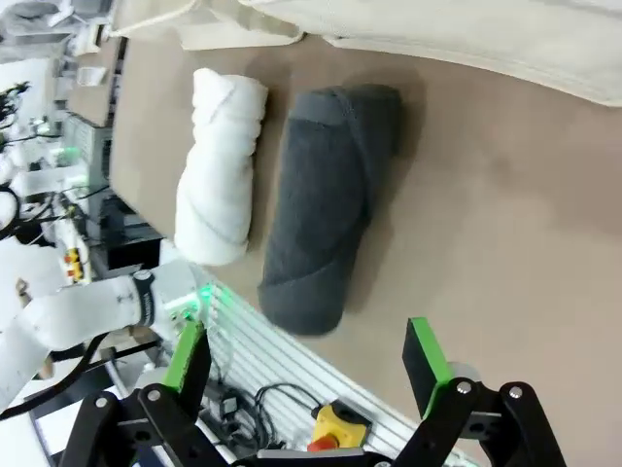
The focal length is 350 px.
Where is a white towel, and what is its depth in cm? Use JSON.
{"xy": [215, 190], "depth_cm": 35.1}
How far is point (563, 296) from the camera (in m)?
0.209
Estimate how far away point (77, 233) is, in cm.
161.3
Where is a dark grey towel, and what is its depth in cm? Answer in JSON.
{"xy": [342, 135], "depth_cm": 24.2}
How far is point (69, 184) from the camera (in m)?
1.396
